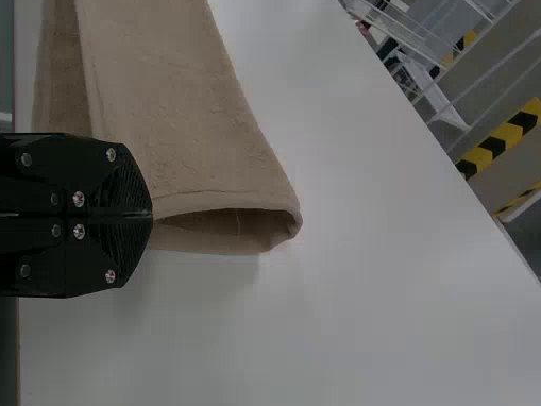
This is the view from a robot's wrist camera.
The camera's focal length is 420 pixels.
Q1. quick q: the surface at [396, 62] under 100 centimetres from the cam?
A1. nope

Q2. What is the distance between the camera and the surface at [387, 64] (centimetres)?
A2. 246.1 centimetres

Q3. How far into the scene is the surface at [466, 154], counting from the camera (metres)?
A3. 2.310 metres

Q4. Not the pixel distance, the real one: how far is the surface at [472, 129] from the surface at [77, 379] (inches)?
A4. 96.4 inches

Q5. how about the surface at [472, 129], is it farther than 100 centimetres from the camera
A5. yep

